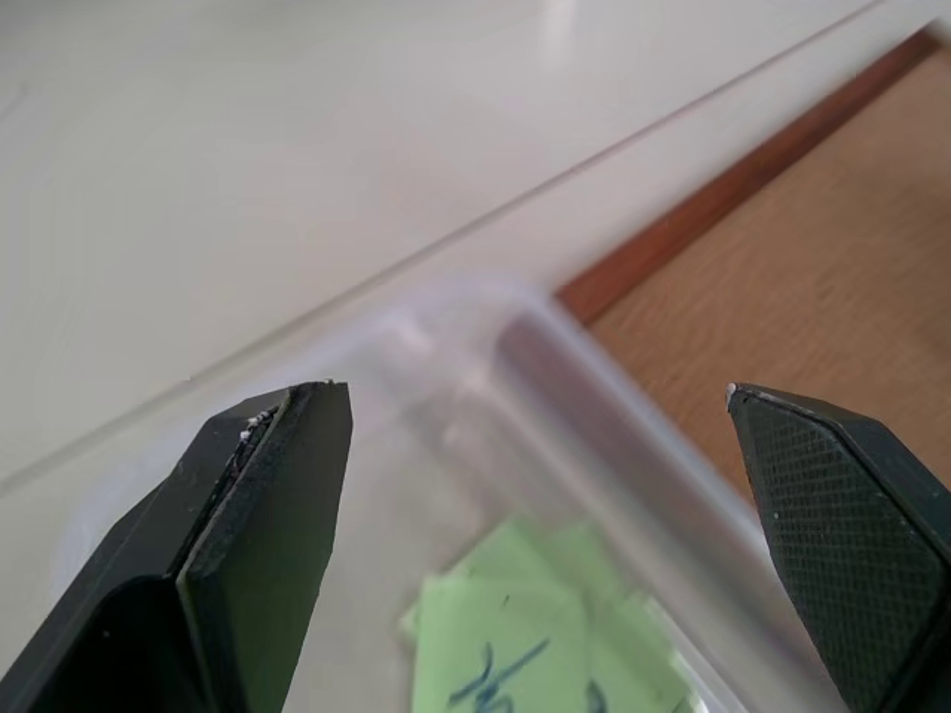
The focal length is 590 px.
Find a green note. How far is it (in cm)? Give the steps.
Pixel: (502, 645)
Edges: (418, 644), (587, 644)
Span in the image = 587 - 418 = 169 px
Real span ≈ 5.1 cm
Depth = focal length · real span / span in the image = 590 · 5.1 / 169 = 17.8 cm
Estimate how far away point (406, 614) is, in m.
0.176
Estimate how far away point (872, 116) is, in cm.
32.5
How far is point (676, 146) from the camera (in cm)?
29.6
